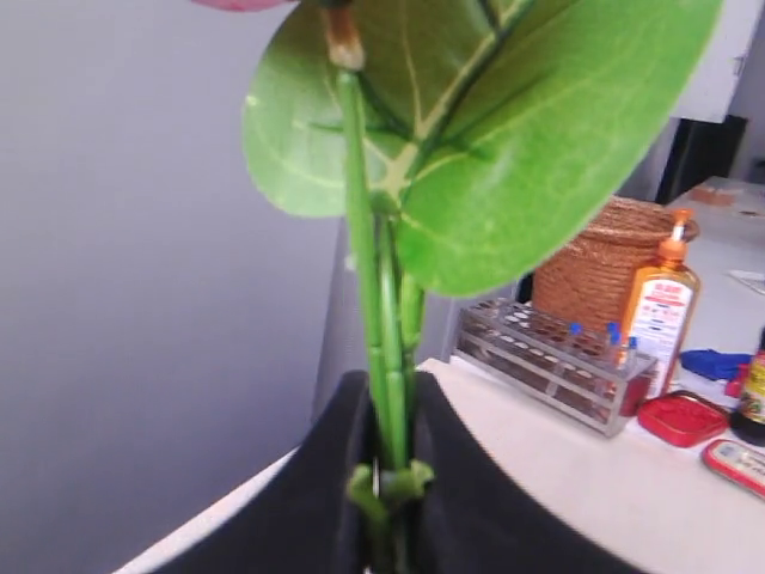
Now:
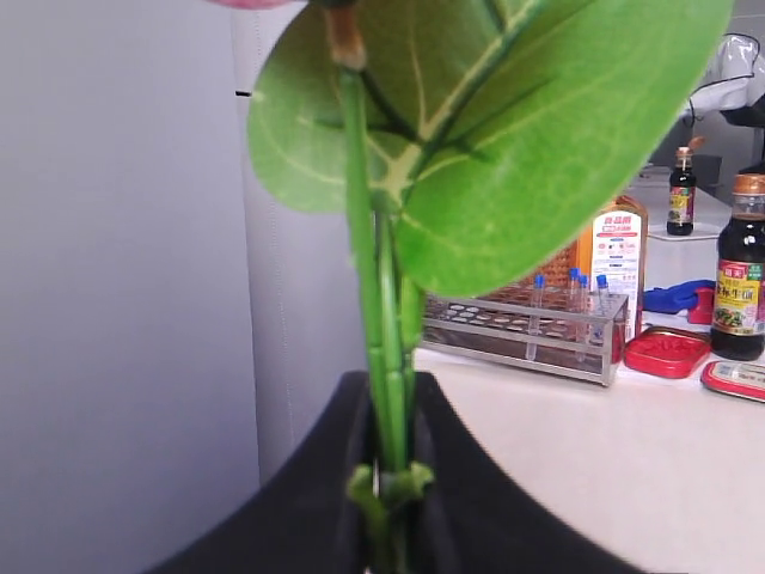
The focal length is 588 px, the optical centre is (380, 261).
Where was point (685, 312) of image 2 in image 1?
[724, 382]
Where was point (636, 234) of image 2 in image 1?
[683, 305]
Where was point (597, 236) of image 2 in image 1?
[644, 298]
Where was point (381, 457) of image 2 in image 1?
on the gripper
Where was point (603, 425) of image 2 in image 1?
[588, 472]
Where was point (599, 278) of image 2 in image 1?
[631, 339]
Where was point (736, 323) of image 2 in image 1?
[756, 410]
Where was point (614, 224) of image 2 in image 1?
[664, 291]
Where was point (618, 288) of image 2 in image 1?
[652, 350]
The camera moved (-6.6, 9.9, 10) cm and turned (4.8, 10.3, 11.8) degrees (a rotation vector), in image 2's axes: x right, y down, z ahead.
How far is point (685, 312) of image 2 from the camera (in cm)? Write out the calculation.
In image 1: (724, 382)
Lens distortion: small
With the camera's turn undone = (724, 382) rotated by (-4.8, -10.3, -11.8) degrees = (619, 363)
Parallax in x = 619 - 685 = -66 px
Pixels from centre = 619 - 380 = 239 px
Depth = (focal length * move right - pixels from centre * move ahead) / parallax = (588 * (-6.6) - 239 * 10) / (-66) = (-3880.8 - 2390) / (-66) = -6270.8 / (-66) = 95.0 cm
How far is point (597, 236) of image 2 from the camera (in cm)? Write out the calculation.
In image 1: (644, 298)
Lens distortion: small
With the camera's turn undone = (644, 298) rotated by (-4.8, -10.3, -11.8) degrees = (534, 302)
Parallax in y = 302 - 236 = 66 px
Pixels from centre = 302 - 261 = 41 px
Depth = (focal length * move down - pixels from centre * move ahead) / parallax = (588 * 9.9 - 41 * 10) / 66 = (5821.2 - 410) / 66 = 5411.2 / 66 = 82.0 cm
